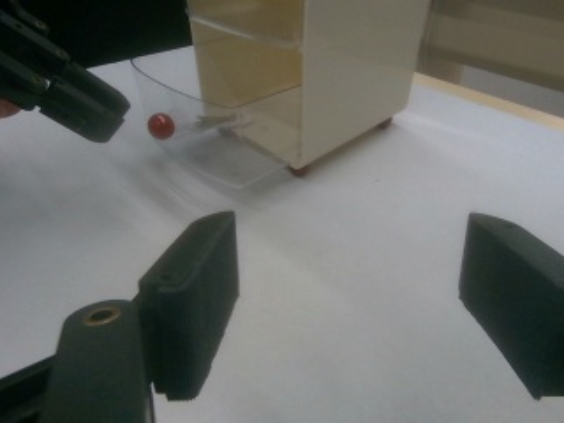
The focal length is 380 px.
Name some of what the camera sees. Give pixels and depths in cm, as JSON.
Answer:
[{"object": "cream drawer cabinet", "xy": [339, 71], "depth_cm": 27.1}]

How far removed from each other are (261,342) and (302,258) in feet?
0.205

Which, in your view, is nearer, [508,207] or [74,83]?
[74,83]

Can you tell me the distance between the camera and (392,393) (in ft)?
0.575

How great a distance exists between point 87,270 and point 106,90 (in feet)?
0.374

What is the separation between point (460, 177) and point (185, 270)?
29.7 centimetres

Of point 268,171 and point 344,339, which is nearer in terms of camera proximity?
point 344,339

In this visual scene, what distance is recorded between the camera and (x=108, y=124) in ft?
0.807

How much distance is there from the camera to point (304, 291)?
0.221 meters

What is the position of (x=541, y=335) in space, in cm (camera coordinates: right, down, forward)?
(5.0, 2.4, 6.9)

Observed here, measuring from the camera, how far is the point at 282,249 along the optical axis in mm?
248

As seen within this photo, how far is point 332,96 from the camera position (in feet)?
0.913

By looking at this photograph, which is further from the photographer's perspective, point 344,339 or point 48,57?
point 48,57

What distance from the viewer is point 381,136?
0.360 meters

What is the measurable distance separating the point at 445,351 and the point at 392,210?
11.3 cm

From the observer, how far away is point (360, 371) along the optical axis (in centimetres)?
18.4

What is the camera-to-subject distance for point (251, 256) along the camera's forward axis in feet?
0.799

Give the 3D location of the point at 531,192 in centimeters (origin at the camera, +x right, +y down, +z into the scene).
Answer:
(20.3, -1.5, 29.4)
